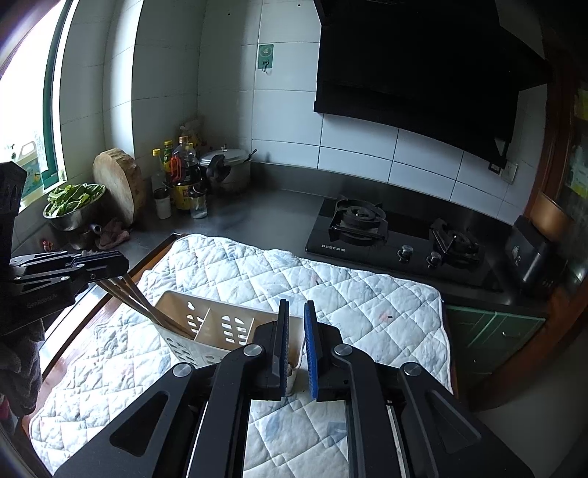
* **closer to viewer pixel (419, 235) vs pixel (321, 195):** pixel (419, 235)
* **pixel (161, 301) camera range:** 260 mm
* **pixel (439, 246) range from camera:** 733 mm
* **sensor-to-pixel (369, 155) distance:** 877 mm
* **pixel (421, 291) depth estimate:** 501 mm
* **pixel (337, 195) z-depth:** 992 mm
